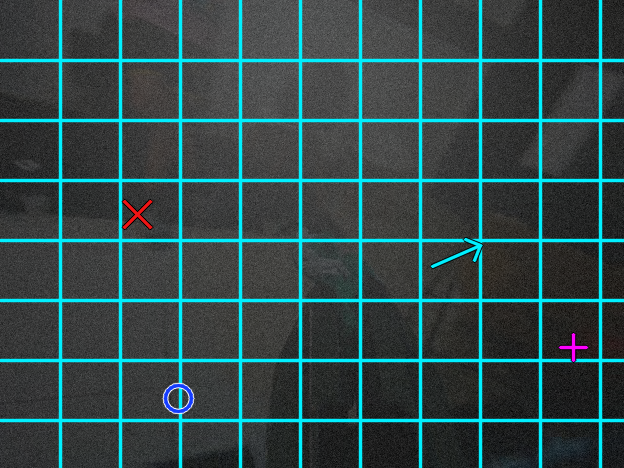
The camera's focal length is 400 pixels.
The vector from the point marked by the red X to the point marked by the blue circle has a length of 0.730m.
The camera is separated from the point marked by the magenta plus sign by 0.877m.
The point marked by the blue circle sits 0.930m from the camera.
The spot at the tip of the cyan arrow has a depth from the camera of 1.029m.
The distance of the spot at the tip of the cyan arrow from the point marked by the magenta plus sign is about 0.303m.
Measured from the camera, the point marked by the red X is 1.415m away.
